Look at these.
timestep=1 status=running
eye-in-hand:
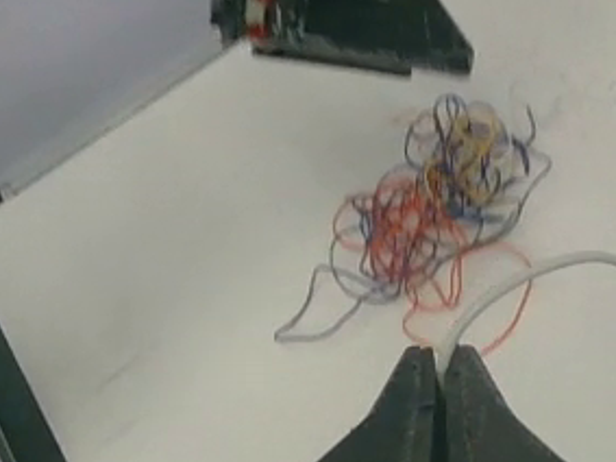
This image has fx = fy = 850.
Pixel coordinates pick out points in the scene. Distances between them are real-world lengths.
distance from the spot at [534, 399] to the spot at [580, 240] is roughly twelve centimetres
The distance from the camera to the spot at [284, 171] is sixty-eight centimetres.
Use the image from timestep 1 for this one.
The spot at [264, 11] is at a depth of thirty-three centimetres.
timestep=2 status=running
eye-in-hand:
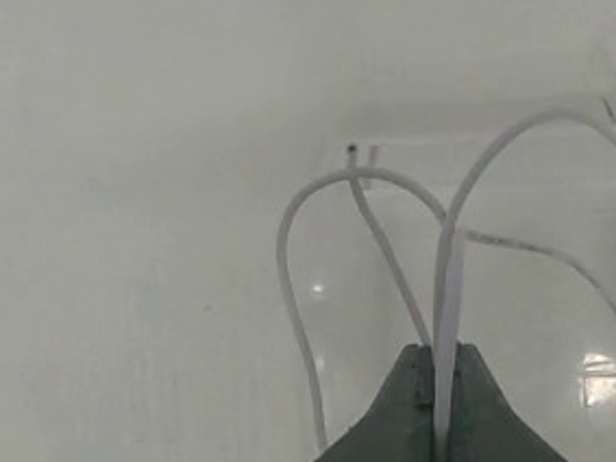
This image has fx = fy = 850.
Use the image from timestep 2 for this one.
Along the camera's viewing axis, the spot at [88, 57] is thirty-four centimetres out.
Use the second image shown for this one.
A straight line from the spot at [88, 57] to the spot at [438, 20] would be thirteen centimetres long.
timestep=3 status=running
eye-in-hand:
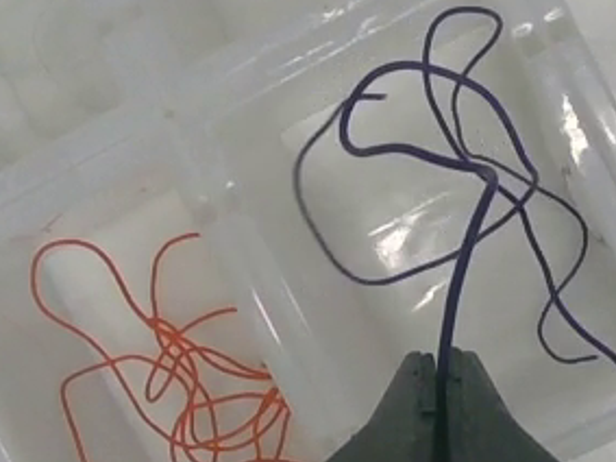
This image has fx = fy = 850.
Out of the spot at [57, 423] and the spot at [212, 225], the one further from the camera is the spot at [57, 423].
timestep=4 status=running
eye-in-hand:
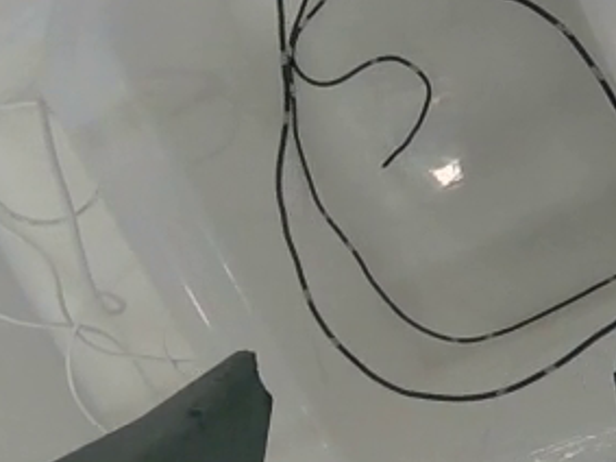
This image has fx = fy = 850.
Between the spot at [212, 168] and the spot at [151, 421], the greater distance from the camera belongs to the spot at [212, 168].
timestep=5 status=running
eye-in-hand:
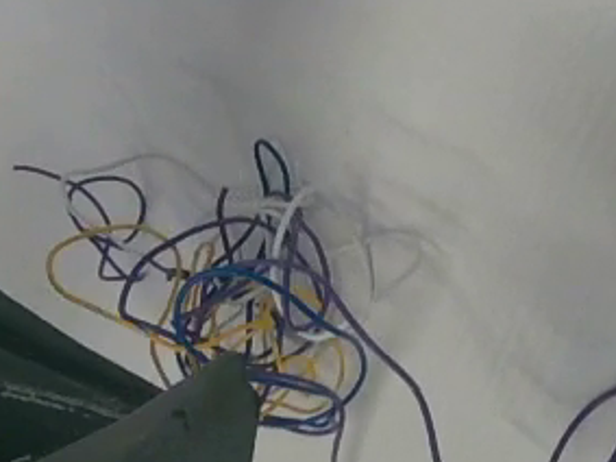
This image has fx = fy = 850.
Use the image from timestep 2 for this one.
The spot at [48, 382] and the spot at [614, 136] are twenty-three centimetres apart.
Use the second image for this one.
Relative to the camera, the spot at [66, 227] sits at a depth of thirty-four centimetres.
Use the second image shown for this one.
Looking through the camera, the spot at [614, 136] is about twenty-eight centimetres away.
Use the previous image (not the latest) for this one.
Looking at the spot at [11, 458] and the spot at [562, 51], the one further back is the spot at [11, 458].
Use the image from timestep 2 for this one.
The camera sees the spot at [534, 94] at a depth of thirty centimetres.
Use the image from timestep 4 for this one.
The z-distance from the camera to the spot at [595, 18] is seventeen centimetres.
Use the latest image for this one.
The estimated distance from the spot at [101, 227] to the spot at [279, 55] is fourteen centimetres.
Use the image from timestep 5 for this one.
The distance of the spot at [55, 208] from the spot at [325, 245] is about eighteen centimetres.
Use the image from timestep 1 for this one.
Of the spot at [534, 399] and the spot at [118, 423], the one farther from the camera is the spot at [118, 423].
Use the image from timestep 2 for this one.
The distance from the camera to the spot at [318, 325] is thirty-one centimetres.
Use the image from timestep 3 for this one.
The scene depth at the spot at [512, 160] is thirty-three centimetres.
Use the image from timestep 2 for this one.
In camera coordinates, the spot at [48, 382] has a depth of thirty-three centimetres.
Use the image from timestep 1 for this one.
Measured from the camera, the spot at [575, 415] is fifty-one centimetres away.
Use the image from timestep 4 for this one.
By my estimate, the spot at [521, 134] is twenty-six centimetres from the camera.
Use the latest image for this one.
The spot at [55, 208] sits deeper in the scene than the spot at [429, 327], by seventeen centimetres.
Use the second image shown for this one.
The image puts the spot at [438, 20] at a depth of thirty-one centimetres.
